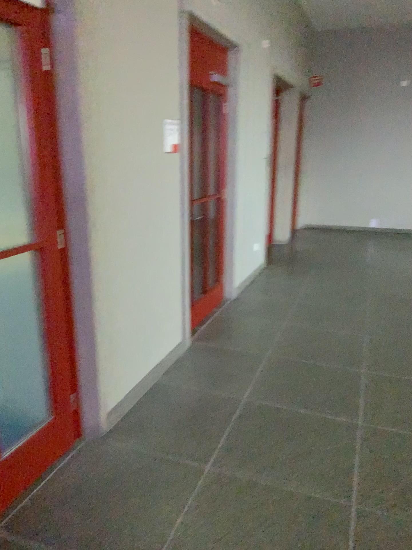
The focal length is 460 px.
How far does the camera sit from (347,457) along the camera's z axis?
2.33 m

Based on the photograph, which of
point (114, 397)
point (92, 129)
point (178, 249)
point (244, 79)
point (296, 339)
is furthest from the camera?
point (244, 79)

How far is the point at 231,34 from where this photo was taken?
4305mm

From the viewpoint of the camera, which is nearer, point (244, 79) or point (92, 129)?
point (92, 129)

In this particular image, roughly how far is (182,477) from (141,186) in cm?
165

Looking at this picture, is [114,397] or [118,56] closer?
[118,56]

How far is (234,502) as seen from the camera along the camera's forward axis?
6.66 ft

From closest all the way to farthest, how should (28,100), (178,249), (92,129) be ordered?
1. (28,100)
2. (92,129)
3. (178,249)

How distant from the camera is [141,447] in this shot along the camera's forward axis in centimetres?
241

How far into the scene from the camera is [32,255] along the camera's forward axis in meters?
2.00

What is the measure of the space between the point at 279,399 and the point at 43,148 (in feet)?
6.54

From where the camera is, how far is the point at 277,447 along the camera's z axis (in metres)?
2.42

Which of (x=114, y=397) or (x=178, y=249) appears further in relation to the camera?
(x=178, y=249)

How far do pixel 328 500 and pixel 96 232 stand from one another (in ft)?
5.57

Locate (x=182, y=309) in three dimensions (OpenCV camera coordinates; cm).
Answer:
(-18, 32, 364)

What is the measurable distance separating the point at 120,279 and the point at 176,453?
1.01 meters

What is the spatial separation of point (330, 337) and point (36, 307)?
2557 mm

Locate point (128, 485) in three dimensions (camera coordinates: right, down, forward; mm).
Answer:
(-357, 1010, 2127)

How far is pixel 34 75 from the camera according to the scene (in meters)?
1.90

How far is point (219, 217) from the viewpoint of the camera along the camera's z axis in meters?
4.48

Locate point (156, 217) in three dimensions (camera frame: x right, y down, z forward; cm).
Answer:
(-33, -35, 307)

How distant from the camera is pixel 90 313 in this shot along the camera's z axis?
2.35 m

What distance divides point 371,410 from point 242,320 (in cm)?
166
